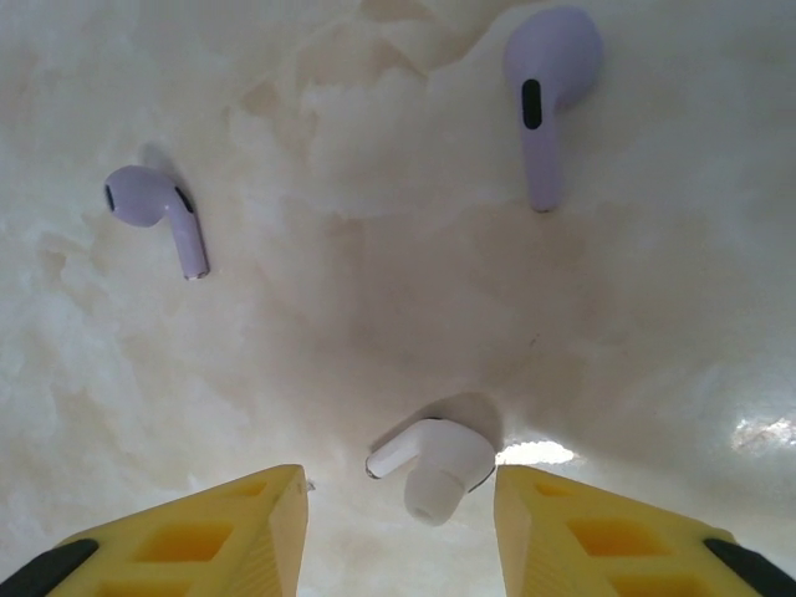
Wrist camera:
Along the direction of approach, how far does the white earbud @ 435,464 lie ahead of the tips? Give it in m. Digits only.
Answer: 0.013
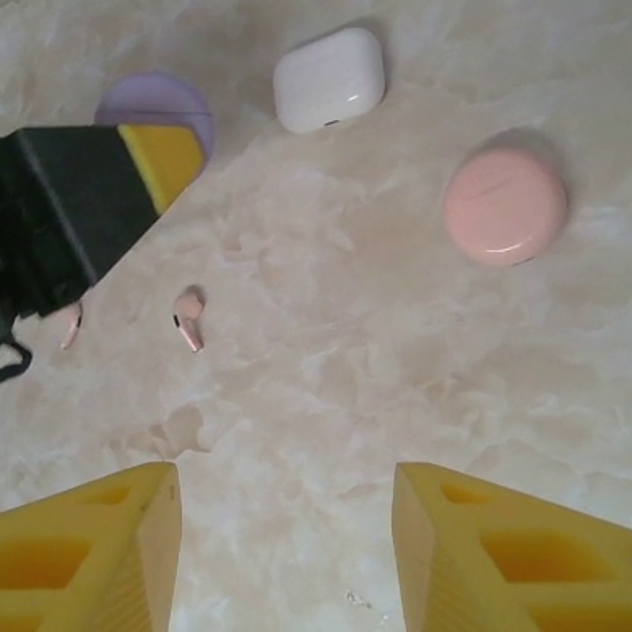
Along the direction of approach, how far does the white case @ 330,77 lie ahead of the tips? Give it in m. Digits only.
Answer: 0.251
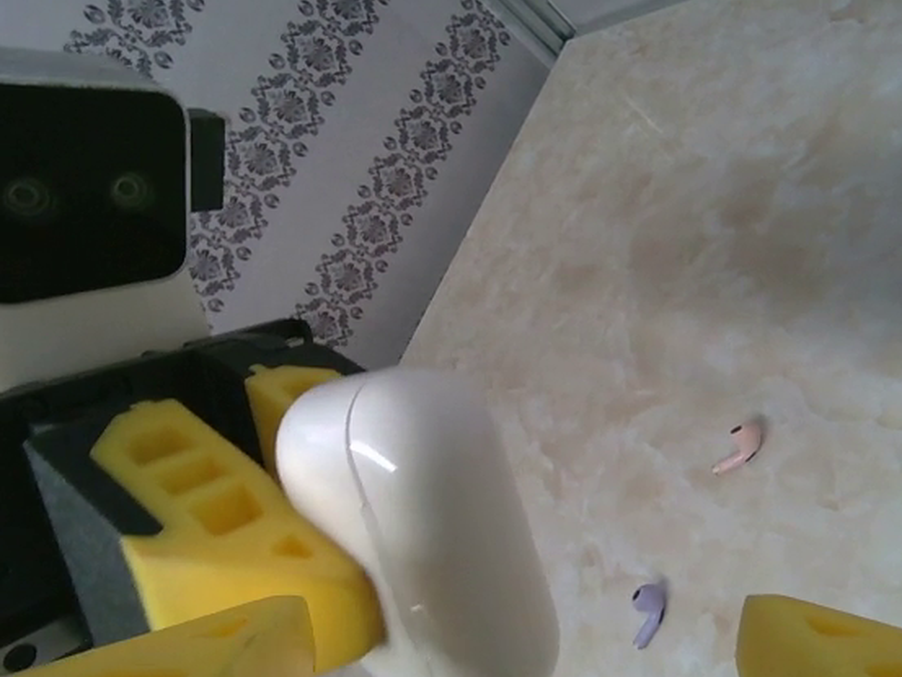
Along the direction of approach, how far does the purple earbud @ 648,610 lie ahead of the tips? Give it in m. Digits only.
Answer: 0.179
